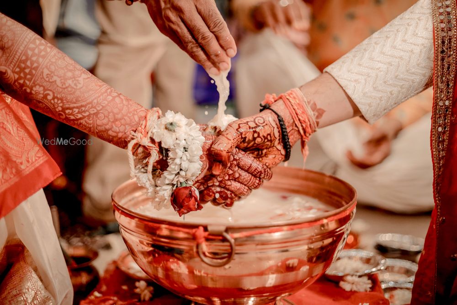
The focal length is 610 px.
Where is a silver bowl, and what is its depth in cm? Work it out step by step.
Pixel: (356, 257)
Edges: (325, 272), (385, 258)
Span in the image = sqrt((385 - 325)^2 + (272 - 258)^2) = 62 px
Real span: about 9.4 cm
Depth = focal length * real span / span in the image = 610 * 9.4 / 62 = 92.5 cm
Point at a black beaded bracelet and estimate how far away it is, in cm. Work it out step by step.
Pixel: (283, 131)
Edges: (268, 104), (289, 158)
Span in the image = sqrt((289 - 268)^2 + (158 - 104)^2) = 58 px
Real span: about 7.9 cm
Depth = focal length * real span / span in the image = 610 * 7.9 / 58 = 83.1 cm
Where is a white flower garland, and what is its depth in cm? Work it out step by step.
Pixel: (176, 152)
Edges: (154, 206), (179, 114)
Span in the image = sqrt((179 - 154)^2 + (206 - 114)^2) = 95 px
Real span: about 11.9 cm
Depth = focal length * real span / span in the image = 610 * 11.9 / 95 = 76.4 cm
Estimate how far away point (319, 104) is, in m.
0.832
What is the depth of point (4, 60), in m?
0.751
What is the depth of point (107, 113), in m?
0.782
